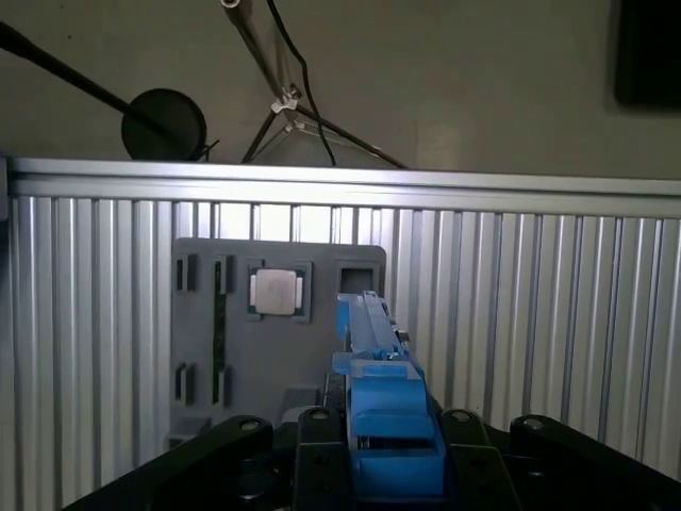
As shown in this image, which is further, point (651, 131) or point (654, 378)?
point (651, 131)

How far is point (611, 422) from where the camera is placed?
1.379ft

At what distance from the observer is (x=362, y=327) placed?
0.16 meters

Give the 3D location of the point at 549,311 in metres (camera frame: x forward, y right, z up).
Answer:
(0.414, 0.207, -0.053)

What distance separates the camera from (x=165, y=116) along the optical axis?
119.6cm

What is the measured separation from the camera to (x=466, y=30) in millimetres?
1191

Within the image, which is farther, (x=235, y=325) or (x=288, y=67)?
(x=288, y=67)

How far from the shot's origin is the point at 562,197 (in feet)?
1.34

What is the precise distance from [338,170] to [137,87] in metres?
1.10

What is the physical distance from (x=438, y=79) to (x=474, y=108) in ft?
0.43

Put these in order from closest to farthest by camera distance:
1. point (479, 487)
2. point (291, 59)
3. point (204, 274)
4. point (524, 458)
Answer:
point (479, 487) < point (524, 458) < point (204, 274) < point (291, 59)

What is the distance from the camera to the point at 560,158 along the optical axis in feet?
4.01

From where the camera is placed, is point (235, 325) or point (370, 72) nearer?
point (235, 325)

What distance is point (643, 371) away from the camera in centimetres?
42.0

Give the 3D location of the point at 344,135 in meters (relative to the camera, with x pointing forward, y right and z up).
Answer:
(1.062, 0.004, 0.311)

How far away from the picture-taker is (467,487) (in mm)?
74

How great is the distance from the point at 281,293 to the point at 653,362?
0.38m

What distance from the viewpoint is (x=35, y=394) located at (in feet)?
1.38

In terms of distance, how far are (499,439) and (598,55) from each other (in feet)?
4.76

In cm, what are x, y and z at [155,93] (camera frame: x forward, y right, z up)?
(119.1, -53.8, 47.4)

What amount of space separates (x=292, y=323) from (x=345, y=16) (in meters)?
1.08

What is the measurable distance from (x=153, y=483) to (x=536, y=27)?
4.766ft

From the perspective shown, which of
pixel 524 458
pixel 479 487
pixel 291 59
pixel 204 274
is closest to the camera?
pixel 479 487
